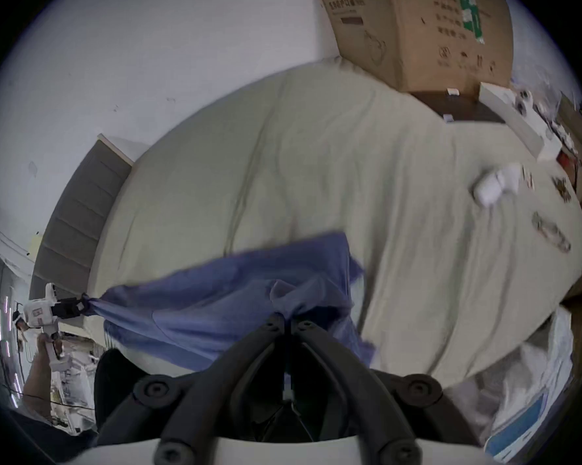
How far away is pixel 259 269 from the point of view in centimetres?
25.0

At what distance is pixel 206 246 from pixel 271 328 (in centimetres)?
26.6

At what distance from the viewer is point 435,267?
0.589ft

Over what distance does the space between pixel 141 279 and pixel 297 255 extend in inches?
15.56

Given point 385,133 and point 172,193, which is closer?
point 385,133

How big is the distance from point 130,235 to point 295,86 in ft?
2.502

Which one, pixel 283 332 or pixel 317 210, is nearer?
pixel 283 332

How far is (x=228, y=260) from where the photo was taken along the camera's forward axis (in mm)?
276

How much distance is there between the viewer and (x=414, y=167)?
24.7cm

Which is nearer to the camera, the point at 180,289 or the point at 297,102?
the point at 180,289

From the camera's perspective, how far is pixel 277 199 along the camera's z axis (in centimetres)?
30.2

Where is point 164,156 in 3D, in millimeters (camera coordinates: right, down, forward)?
(-553, -343, 655)

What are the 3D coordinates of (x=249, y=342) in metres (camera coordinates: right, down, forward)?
(-0.018, 0.049, 0.072)

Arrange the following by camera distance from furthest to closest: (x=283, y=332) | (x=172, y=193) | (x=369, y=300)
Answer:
(x=172, y=193)
(x=369, y=300)
(x=283, y=332)

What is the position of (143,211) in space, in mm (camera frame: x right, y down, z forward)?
(-495, -75, 494)

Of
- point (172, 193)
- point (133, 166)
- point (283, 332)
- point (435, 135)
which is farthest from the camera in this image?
point (133, 166)

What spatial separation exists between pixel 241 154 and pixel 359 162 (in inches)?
10.66

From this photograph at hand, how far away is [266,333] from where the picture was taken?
81mm

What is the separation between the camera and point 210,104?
0.786m

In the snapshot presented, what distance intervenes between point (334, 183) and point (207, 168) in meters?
0.336

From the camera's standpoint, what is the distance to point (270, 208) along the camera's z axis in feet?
0.980

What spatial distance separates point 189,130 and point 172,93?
1.225 feet

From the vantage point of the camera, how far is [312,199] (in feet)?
0.921
